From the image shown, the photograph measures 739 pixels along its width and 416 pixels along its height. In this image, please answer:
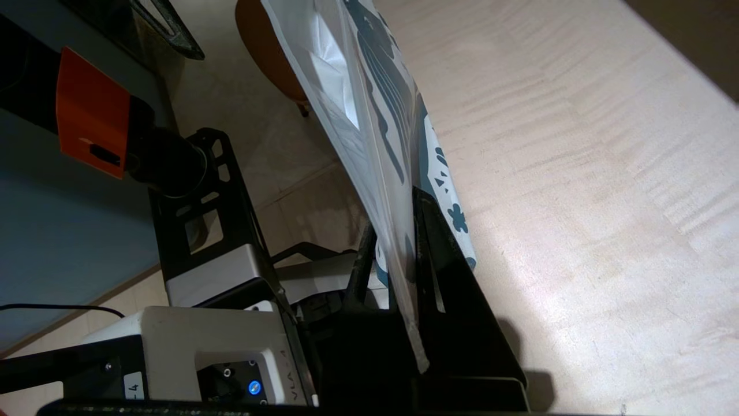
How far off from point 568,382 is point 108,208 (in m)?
1.07

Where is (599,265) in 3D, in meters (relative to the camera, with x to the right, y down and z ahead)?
(0.147, 0.037, 0.235)

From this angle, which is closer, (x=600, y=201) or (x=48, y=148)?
(x=600, y=201)

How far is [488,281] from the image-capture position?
0.26 metres

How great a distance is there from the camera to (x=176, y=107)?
1.58m

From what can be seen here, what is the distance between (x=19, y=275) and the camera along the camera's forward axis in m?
0.98

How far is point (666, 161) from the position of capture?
0.24 m

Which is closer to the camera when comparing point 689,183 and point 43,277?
point 689,183

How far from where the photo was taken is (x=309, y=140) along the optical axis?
129.5 centimetres

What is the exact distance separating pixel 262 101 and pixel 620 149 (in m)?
1.36

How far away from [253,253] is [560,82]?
1.383 feet

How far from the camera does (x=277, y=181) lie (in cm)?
128.8

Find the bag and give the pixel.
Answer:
(357, 86)

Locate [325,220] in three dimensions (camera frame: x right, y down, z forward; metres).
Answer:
(-0.144, 0.041, 1.181)

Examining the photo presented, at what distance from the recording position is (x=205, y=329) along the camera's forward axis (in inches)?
13.13

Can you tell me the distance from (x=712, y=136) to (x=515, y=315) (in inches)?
6.86

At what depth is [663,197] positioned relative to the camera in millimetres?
237

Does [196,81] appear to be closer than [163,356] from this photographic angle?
No
